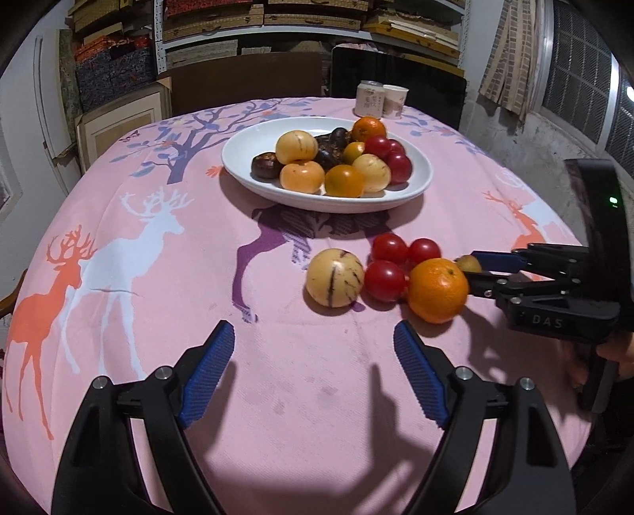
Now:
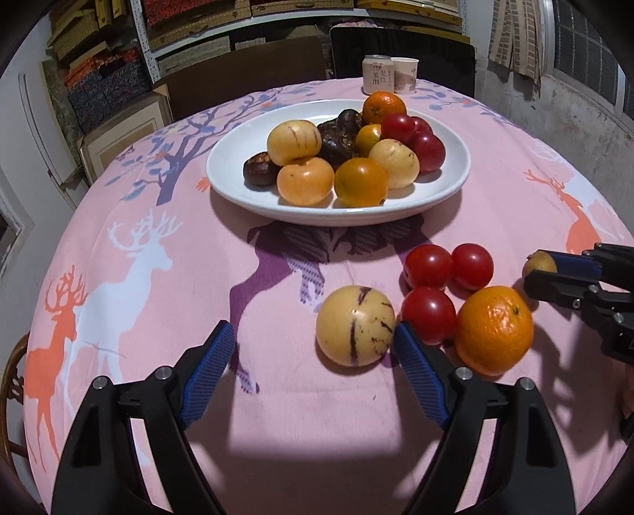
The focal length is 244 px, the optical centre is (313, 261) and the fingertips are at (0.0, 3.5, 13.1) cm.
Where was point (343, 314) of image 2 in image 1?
[326, 262]
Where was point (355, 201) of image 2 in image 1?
[339, 194]
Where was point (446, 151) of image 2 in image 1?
[414, 168]
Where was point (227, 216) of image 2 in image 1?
[234, 197]
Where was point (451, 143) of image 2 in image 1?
[419, 162]
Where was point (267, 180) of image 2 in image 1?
[271, 174]
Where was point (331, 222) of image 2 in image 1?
[319, 207]
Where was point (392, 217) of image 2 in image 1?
[365, 208]
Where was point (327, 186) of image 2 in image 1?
[318, 182]
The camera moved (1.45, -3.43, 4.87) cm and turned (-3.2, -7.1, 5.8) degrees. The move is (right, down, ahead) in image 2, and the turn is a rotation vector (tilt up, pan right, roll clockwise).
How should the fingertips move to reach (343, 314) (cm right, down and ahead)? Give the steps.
Match in image 1: (326, 262)
Lens distortion: small
Without the rotation = (326, 262) rotated by (3.2, 7.1, -5.8) degrees = (356, 245)
Parallax in y = 245 - 314 = -69 px
Pixels from centre = 245 - 261 = -16 px
Depth = (focal length * move down - pixels from centre * move ahead) / parallax = (244 * (-3.43) - (-16) * 4.87) / (-69) = (-836.92 - (-77.92)) / (-69) = -759 / (-69) = 11.0 cm
Right of the camera = (x - centre x) * depth / focal length = (343 - 313) * 11.0 / 244 = 1.4 cm
Down from the camera = (y - centre y) * depth / focal length = (314 - 261) * 11.0 / 244 = 2.4 cm
From the fingertips = (right, down, depth) - fingertips = (1.4, 2.4, 11.0) - (0.0, 3.5, 13.1) = (1.4, -1.1, -2.1) cm
Between the fingers? maybe
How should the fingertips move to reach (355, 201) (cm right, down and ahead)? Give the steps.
Match in image 1: (339, 194)
Lens distortion: small
Without the rotation = (339, 194) rotated by (3.2, 7.1, -5.8) degrees = (363, 174)
Parallax in y = 174 - 201 = -27 px
Pixels from centre = 174 - 261 = -87 px
Depth = (focal length * move down - pixels from centre * move ahead) / parallax = (244 * (-3.43) - (-87) * 4.87) / (-27) = (-836.92 - (-423.69)) / (-27) = -413.23 / (-27) = 15.3 cm
Right of the camera ≈ 2.7 cm
Down from the camera ≈ -3.9 cm
From the fingertips = (right, down, depth) - fingertips = (2.7, -3.9, 15.3) - (0.0, 3.5, 13.1) = (2.7, -7.4, 2.2) cm
Between the fingers? no
